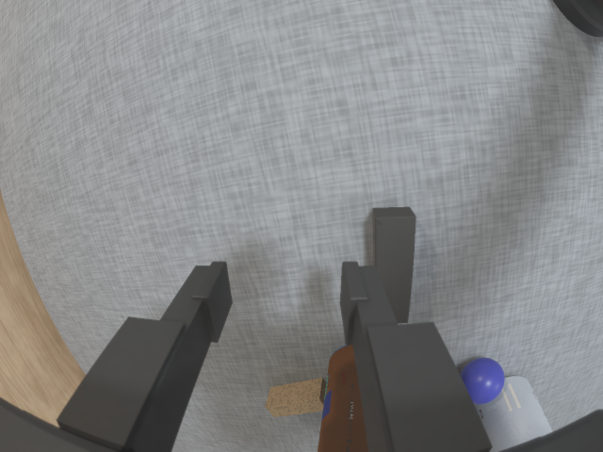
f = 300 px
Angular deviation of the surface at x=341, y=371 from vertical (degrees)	0
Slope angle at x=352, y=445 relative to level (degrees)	90
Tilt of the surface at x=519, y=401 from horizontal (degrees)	90
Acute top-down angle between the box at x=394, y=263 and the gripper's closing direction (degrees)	86
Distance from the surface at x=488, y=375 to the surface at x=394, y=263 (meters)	0.137
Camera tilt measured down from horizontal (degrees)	68
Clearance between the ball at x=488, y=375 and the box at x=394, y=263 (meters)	0.086
